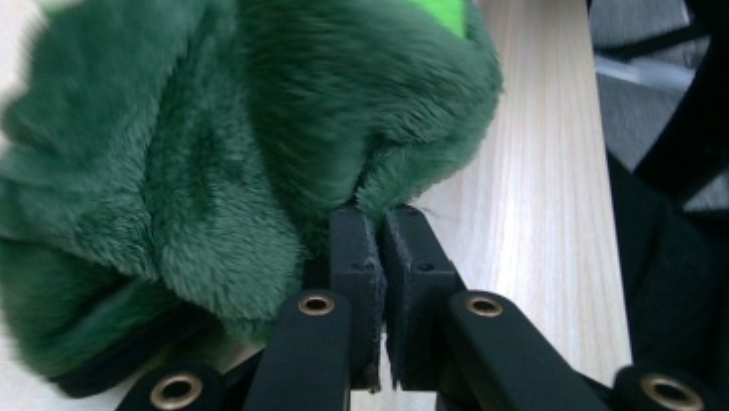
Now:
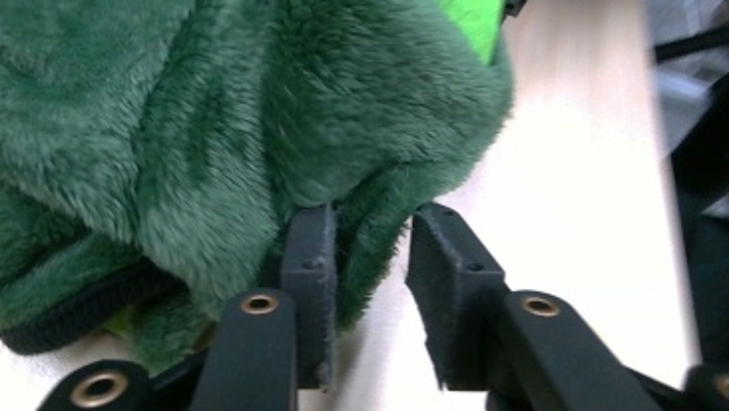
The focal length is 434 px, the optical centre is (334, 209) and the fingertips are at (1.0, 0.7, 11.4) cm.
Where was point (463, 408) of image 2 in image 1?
[414, 410]
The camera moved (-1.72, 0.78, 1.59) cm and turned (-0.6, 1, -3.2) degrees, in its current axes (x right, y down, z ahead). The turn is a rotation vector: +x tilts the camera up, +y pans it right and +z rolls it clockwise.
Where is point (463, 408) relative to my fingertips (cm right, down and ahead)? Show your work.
Same point in image 1: (414, 410)
Lens distortion: small
With the camera's turn undone = (414, 410) rotated by (0.6, -1, 3.2) degrees = (395, 408)
Parallax in x = 395 - 463 = -68 px
Pixels from centre = 395 - 334 = 61 px
Depth = (focal length · move right - pixels from centre · move ahead) / parallax = (434 · (-1.72) - 61 · 1.59) / (-68) = (-746.48 - 96.99) / (-68) = -843.47 / (-68) = 12.4 cm
Right of the camera = (x - centre x) · depth / focal length = (463 - 334) · 12.4 / 434 = 3.7 cm
Down from the camera = (y - centre y) · depth / focal length = (408 - 209) · 12.4 / 434 = 5.7 cm
Offset = (right, down, depth) - fingertips = (3.7, 5.7, 12.4) - (1.0, 0.7, 11.4) = (2.7, 5.0, 1.0) cm
Between the fingers? no
